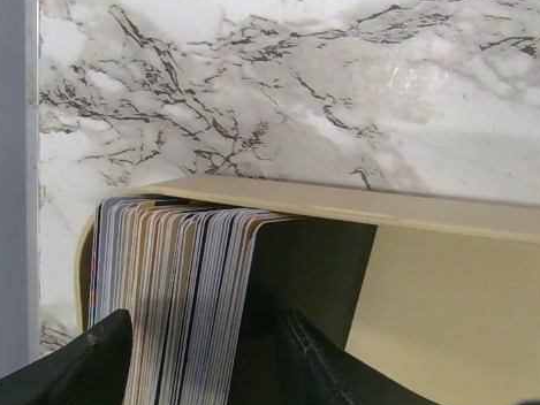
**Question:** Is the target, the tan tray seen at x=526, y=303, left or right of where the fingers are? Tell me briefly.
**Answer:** Relative to the end effector, the tan tray seen at x=526, y=303 falls on the right.

